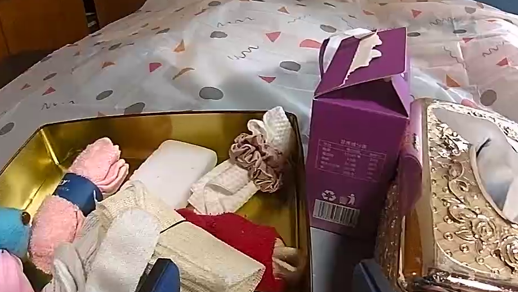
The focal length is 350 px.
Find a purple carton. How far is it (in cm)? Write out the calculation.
Pixel: (358, 137)
Endpoints: (310, 126), (404, 136)
Size in the image = sqrt((404 - 310)^2 + (136 - 126)^2) = 95 px
Real size ≈ 5.9 cm
Depth = focal length * real size / size in the image = 350 * 5.9 / 95 = 21.7 cm
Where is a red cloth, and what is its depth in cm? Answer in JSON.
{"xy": [238, 234], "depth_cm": 22.1}
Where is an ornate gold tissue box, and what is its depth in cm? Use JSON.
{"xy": [491, 229], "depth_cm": 14.0}
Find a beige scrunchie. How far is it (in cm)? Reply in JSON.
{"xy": [259, 155], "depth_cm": 27.7}
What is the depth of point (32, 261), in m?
0.225
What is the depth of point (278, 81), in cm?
46.0
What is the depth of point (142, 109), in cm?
41.0
